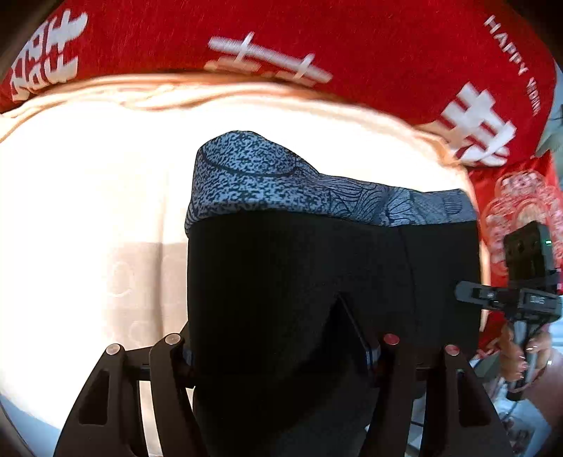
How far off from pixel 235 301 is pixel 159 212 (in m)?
0.156

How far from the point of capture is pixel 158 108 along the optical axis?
0.193 m

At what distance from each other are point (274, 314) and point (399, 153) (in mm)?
334

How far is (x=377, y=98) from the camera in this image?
24.6 centimetres

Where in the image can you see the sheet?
(88,217)

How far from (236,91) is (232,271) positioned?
0.771 ft

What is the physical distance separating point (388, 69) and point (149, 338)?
1.336 feet

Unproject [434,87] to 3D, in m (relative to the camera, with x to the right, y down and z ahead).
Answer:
(0.225, -0.226, 0.201)

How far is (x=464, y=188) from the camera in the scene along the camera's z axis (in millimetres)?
396

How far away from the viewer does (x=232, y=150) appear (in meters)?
0.086

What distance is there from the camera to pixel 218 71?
19.6 centimetres

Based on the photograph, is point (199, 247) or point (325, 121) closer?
point (199, 247)

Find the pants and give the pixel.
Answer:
(317,274)

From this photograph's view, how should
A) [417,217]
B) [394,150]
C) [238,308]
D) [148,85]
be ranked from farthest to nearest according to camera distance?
1. [394,150]
2. [148,85]
3. [417,217]
4. [238,308]

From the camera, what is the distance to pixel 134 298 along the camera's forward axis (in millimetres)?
159

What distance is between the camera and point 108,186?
0.522 ft

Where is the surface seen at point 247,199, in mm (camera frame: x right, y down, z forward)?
(-14, -15, 81)

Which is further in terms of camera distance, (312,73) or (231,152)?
(312,73)

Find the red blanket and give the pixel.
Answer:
(282, 31)

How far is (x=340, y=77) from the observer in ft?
0.691
